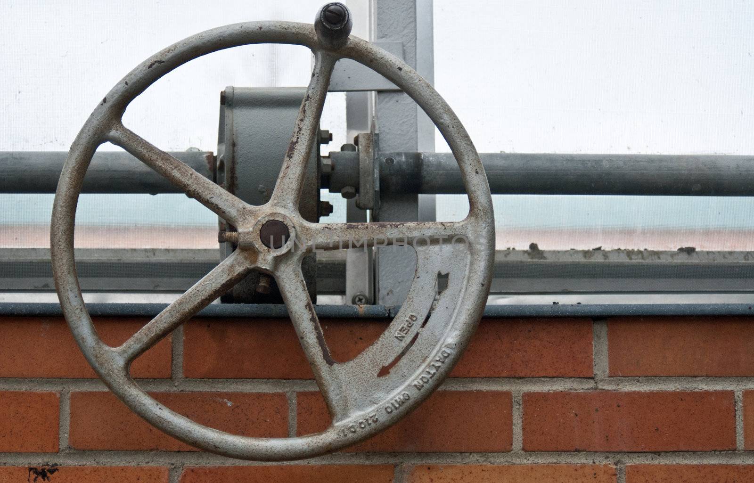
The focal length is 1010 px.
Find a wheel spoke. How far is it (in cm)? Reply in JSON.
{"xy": [382, 233], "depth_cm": 84.1}
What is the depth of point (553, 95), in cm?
106.1
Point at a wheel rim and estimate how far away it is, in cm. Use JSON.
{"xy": [352, 377], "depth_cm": 83.0}
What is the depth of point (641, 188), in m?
1.01
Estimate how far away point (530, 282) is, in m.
1.04
